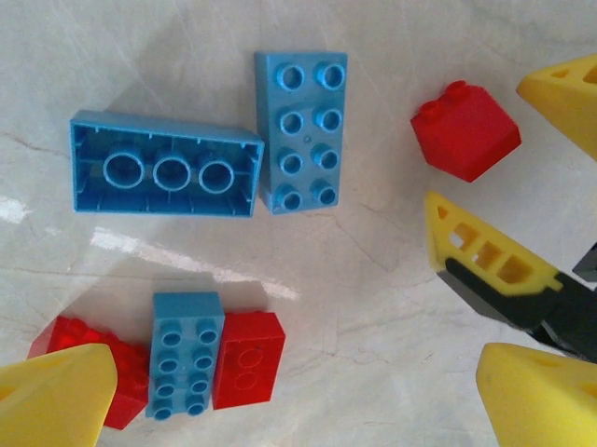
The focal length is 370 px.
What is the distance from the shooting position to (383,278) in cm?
22.5

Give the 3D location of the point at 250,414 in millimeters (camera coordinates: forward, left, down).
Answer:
(239, 28, 125)

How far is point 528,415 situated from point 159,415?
0.166m

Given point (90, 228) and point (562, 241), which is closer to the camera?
point (90, 228)

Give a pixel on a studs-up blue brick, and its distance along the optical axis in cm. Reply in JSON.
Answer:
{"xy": [303, 131], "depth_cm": 14.4}

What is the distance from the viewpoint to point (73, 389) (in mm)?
77

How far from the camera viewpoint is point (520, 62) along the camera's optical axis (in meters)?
0.189

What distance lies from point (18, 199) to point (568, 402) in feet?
0.572

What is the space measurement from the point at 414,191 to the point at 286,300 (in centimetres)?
9.3

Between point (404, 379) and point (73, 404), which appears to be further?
point (404, 379)

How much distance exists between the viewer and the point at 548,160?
0.229 meters

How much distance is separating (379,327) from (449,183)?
104 millimetres

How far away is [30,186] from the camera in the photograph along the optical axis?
137mm

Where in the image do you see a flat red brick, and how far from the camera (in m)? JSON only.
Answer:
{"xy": [247, 358], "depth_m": 0.185}

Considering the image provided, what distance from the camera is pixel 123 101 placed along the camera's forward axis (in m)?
0.135

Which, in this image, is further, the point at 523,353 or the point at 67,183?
the point at 67,183

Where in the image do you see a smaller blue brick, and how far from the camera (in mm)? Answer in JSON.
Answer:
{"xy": [186, 367], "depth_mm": 176}

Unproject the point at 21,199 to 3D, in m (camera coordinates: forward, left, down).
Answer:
(0.138, 0.103, -0.010)

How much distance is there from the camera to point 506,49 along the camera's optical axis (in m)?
0.182

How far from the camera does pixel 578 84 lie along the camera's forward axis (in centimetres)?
15.2

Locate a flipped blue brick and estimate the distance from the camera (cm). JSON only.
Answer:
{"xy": [163, 177], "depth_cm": 13.3}
